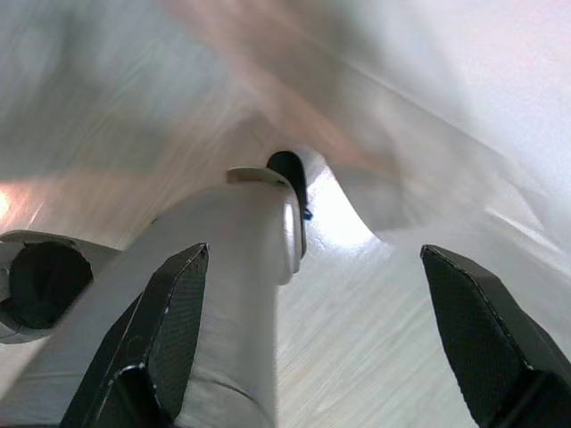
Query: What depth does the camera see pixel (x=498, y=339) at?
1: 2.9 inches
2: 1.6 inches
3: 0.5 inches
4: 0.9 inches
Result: 1
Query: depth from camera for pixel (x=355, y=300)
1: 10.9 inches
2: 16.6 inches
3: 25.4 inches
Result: 3
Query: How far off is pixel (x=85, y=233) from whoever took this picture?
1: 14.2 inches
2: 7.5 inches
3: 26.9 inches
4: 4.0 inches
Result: 3
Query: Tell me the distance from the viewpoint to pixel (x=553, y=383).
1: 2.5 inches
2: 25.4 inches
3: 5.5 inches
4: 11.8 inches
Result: 1
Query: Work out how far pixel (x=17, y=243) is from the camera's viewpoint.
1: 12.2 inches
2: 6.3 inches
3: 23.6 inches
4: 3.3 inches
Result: 1
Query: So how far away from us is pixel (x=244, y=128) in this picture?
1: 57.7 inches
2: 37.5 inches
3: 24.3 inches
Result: 3
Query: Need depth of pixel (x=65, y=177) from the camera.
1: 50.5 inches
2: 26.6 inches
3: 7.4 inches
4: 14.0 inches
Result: 2
